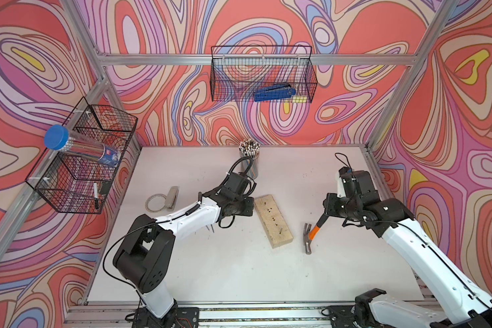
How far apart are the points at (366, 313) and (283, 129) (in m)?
0.809
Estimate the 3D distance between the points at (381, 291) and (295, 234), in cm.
32.8
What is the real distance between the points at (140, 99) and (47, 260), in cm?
68.0
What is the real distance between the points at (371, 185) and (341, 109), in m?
0.640
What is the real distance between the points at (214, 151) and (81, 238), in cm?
67.7
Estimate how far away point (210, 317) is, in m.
0.766
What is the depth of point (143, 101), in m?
1.063
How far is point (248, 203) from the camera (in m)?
0.811
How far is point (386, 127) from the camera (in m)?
1.142
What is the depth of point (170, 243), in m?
0.466
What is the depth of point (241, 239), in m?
0.930
